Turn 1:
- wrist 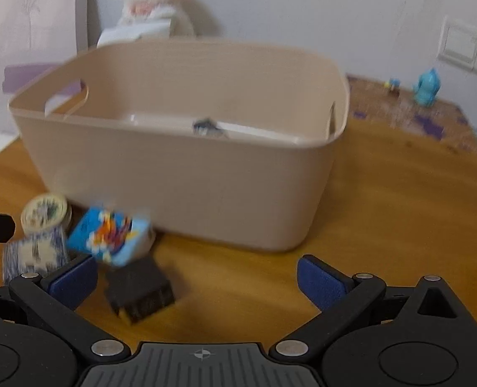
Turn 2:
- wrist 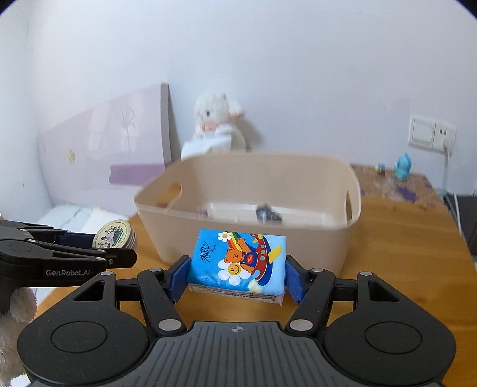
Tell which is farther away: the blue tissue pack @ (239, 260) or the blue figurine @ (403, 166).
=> The blue figurine is further away.
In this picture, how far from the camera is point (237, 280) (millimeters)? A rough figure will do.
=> Estimated at 124 millimetres.
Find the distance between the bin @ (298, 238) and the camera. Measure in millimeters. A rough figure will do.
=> About 208 millimetres from the camera.
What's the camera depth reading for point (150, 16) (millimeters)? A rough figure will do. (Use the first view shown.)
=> Its depth is about 501 millimetres.
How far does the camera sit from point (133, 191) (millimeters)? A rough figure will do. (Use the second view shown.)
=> About 881 millimetres.
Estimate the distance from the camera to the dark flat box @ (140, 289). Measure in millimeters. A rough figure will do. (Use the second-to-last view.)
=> The depth is 199 millimetres.
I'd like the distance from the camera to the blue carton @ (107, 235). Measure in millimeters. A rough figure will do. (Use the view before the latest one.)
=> It's 242 millimetres away.
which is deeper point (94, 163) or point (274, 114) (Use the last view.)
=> Point (94, 163) is more distant.
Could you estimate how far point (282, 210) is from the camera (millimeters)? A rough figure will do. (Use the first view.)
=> Maybe 214 millimetres.
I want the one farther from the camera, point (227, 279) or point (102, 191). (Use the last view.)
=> Point (102, 191) sits farther back.
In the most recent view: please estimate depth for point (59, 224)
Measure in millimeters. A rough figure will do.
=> About 1068 millimetres from the camera.
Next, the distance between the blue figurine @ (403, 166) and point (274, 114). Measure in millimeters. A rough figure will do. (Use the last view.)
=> I'd say 404 millimetres.
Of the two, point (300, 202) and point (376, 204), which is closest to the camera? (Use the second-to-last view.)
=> Point (300, 202), it seems.
